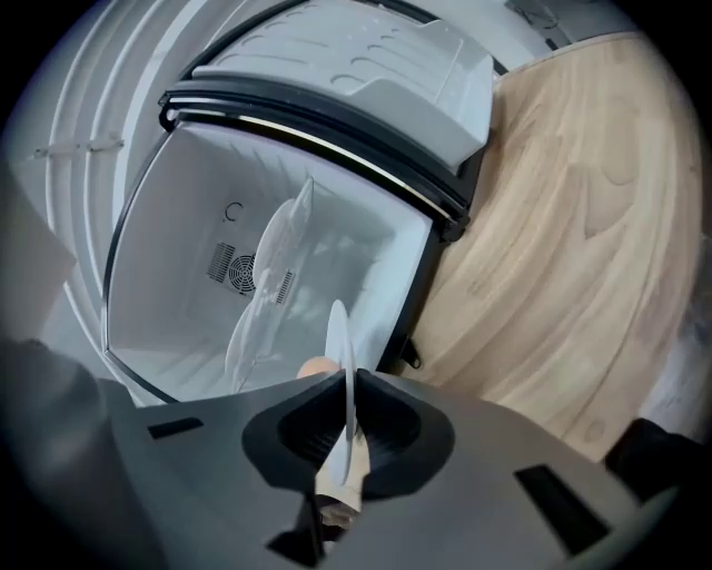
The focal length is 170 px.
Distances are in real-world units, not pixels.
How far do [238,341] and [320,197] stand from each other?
0.243 m

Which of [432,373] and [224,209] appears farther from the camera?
[224,209]

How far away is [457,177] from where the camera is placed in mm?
162

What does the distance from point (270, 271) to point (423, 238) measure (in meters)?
0.210

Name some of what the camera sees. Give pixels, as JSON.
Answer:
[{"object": "open door", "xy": [368, 99]}]

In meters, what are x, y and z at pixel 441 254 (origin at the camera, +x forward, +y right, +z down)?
(0.250, 0.137, -0.054)

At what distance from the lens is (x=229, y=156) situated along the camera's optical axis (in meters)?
0.183

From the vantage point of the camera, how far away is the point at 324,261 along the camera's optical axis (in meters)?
0.389

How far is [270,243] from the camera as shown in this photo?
19.0 cm

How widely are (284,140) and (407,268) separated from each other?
233 mm

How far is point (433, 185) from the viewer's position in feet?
0.544

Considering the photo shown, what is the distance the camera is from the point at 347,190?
209 millimetres

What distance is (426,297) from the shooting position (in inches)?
9.76

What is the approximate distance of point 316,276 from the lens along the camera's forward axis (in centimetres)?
38.9

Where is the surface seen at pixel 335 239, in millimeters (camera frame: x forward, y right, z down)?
(388, -48, -115)

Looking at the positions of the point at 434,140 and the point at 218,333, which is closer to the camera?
the point at 434,140

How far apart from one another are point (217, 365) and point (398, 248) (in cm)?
39.7

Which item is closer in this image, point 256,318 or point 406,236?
point 256,318
